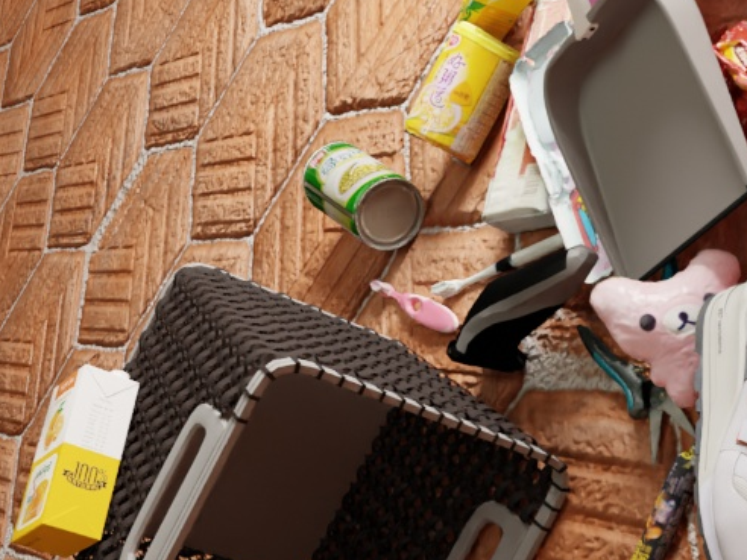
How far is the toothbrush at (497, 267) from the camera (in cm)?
107.4
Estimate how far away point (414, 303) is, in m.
1.151
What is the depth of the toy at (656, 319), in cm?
87.7
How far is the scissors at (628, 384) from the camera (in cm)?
93.3
